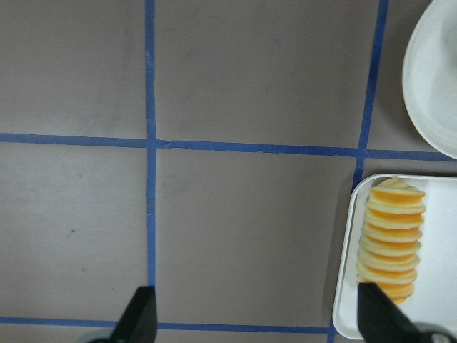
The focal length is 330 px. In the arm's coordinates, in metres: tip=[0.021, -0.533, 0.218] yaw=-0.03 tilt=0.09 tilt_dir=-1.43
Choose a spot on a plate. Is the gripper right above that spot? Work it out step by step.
Plate: at (432, 303)
Spot straight below the gripper: (237, 182)
Error right in the picture ≈ 0.251 m
Error up in the picture ≈ -0.169 m
Picture right, in the arm's axes = (cos(yaw), sin(yaw)) = (cos(-0.03), sin(-0.03)) = (1.000, -0.030)
Picture up, in the arm's axes = (-sin(yaw), cos(yaw)) = (0.030, 1.000)
Move = error right * picture right + error up * picture up = 0.251 * (1.000, -0.030) + (-0.169) * (0.030, 1.000) = (0.246, -0.177) m
Target = tip + move = (0.021, -0.533) + (0.246, -0.177) = (0.267, -0.710) m
Length of the move = sqrt(0.246^2 + (-0.177)^2) = 0.303 m
Lined up (within 0.02 m)? 0.303 >= 0.02, so no
